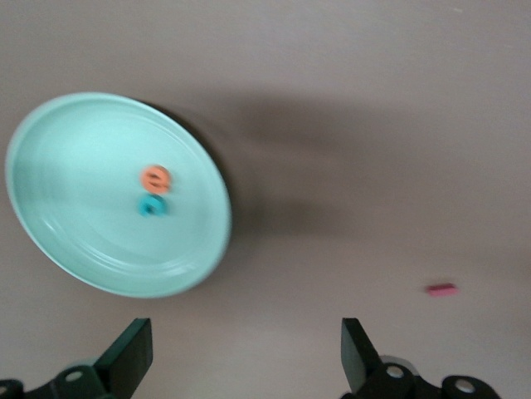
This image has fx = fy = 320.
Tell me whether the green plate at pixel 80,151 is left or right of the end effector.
The green plate at pixel 80,151 lies to the gripper's left.
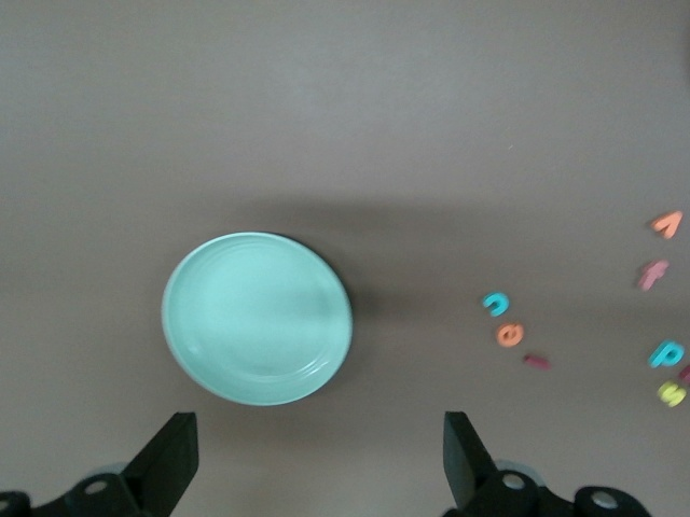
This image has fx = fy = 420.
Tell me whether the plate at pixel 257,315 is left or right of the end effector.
The plate at pixel 257,315 lies to the gripper's left.
